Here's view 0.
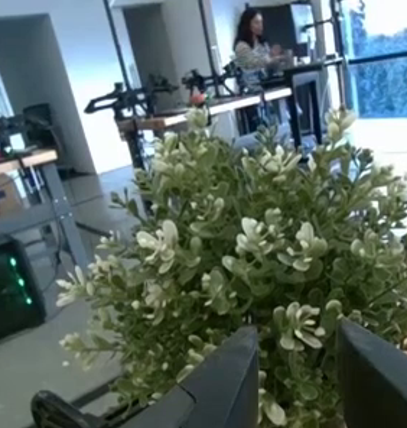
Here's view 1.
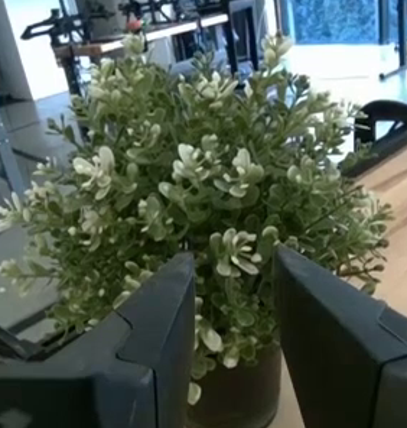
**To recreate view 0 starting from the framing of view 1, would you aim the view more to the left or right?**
left

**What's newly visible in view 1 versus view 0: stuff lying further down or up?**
down

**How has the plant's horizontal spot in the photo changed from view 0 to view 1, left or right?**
left

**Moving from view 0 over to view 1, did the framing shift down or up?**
down

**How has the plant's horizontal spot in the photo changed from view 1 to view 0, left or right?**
right

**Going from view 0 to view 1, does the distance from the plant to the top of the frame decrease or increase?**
decrease

